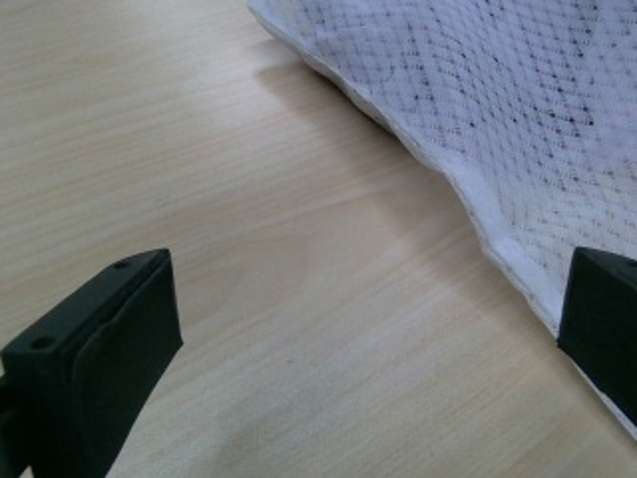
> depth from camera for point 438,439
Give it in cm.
Point 438,439 sits about 13.7 cm away.
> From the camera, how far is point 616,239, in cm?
15.9 cm, roughly.
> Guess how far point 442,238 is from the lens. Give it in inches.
That's 7.1 in.
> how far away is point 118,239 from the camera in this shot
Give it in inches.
The camera is 6.9 in from point 118,239.
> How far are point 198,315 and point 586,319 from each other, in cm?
Straight line: 12.2 cm.
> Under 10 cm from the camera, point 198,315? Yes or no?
no
